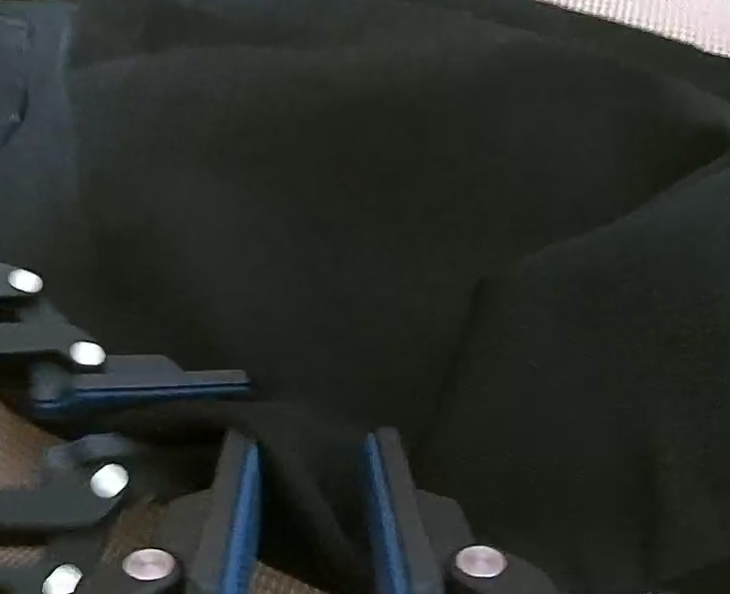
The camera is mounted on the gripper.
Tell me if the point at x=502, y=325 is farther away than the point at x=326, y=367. no
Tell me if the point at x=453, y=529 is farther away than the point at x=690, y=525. no
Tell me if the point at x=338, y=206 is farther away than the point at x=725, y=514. yes
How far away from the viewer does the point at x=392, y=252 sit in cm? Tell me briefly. Measured from the camera, the point at x=392, y=252 is 17.7 centimeters away.
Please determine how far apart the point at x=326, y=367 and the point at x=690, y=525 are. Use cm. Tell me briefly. The point at x=326, y=367 and the point at x=690, y=525 sit about 10.5 centimeters from each other.
